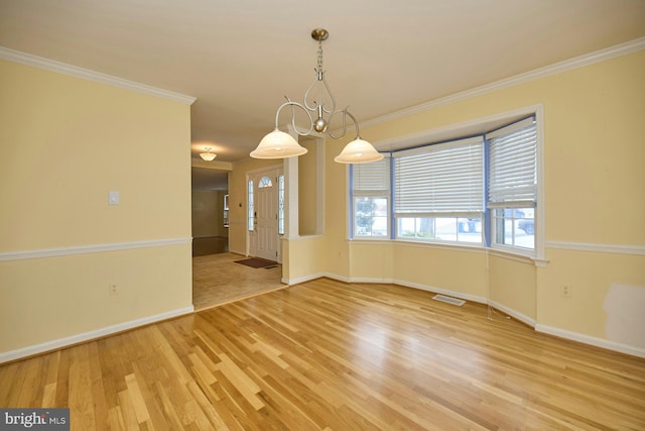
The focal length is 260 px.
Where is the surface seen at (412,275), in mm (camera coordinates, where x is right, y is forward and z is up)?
(1408, 4059, -928)

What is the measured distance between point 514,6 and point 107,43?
310 cm

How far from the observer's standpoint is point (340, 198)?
14.6ft

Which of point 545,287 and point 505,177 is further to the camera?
point 505,177

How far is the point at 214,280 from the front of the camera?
461 centimetres

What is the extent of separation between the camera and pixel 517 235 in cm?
308

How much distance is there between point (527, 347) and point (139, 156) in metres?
4.29

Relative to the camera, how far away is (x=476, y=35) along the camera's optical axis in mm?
2074

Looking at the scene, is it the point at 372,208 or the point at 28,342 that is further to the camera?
the point at 372,208

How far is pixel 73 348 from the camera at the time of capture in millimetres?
2391

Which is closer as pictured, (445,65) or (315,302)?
(445,65)

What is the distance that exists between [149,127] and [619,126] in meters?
4.57

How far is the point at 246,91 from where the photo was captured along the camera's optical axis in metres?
3.01

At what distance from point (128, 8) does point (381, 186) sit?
11.7 ft

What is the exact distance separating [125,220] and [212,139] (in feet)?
9.16

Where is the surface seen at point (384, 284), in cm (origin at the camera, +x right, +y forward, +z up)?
(102, 426, -112)

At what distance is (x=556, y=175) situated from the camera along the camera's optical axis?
101 inches

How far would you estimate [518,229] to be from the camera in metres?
3.05

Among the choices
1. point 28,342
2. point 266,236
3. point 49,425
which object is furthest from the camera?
point 266,236

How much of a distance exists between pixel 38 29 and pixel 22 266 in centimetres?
193

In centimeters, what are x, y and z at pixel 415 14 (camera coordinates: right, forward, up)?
(66, 184, 142)

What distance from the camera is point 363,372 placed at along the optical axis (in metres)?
2.00

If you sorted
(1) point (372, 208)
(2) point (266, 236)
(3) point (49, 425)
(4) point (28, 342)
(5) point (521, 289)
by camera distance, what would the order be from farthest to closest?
(2) point (266, 236) → (1) point (372, 208) → (5) point (521, 289) → (4) point (28, 342) → (3) point (49, 425)
